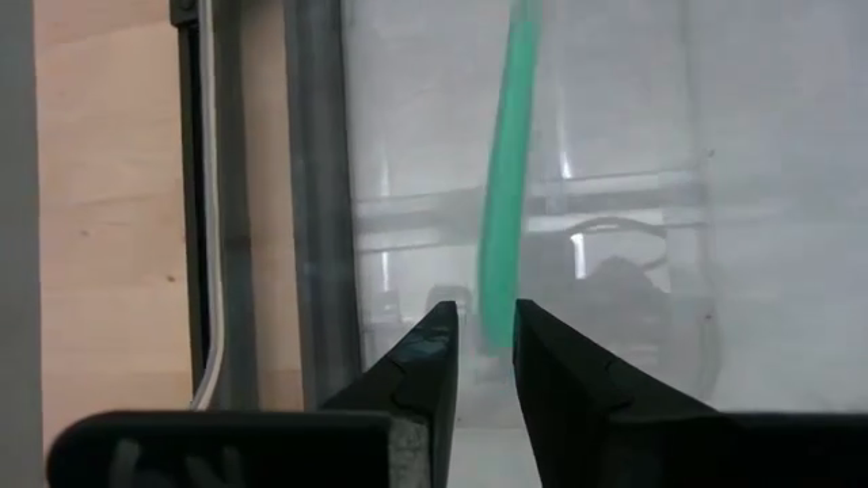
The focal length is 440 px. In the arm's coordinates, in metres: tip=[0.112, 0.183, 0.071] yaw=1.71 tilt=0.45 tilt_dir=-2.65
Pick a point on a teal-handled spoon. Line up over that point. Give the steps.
Teal-handled spoon: pixel (505, 204)
Going straight down, the gripper lands at: (493, 304)
Offset right in the image ≈ 0.006 m
Offset up in the image ≈ 0.043 m
Image right, in the arm's axes = (cos(yaw), sin(yaw)) = (cos(1.71), sin(1.71)) = (-0.139, 0.990)
Image up, in the arm's axes = (-sin(yaw), cos(yaw)) = (-0.990, -0.139)
Move = offset right × image right + offset up × image up = 0.006 × (-0.139, 0.990) + 0.043 × (-0.990, -0.139) = (-0.043, 0.000) m
Goal = tip + move = (0.112, 0.183) + (-0.043, 0.000) = (0.069, 0.183) m
Length of the move = √((-0.043)² + 0.000²) = 0.043 m
Lined up to begin with (within 0.02 m)? 0.043 ≥ 0.02, so no
